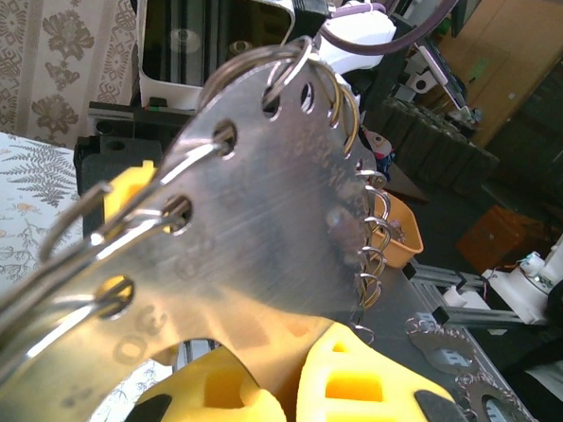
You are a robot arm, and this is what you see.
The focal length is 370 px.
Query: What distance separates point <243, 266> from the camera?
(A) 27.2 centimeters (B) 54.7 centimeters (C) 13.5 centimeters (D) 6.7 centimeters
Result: D
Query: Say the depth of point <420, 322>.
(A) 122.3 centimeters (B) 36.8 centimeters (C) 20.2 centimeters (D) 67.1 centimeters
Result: D
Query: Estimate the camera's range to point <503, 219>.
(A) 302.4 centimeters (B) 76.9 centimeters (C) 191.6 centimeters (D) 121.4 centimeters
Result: A
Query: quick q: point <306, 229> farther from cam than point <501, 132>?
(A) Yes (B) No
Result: B
